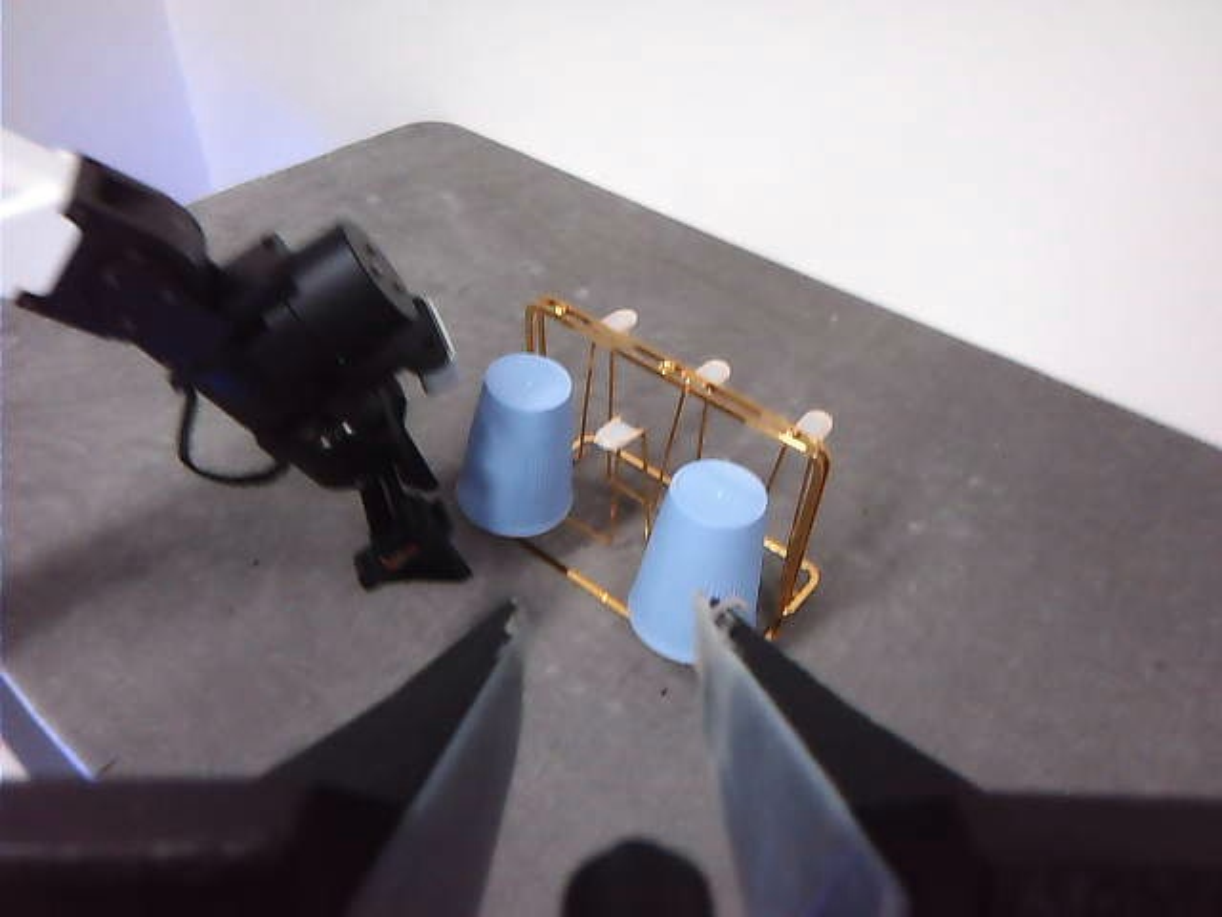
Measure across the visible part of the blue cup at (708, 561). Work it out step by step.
Real span ≈ 12.5 cm
Edge pixels: (673, 660), (742, 469)
Span in the image = √((742 - 673)² + (660 - 469)²) = 203 px
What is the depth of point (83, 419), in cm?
68.9
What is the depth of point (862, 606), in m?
0.614
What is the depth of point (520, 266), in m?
0.894
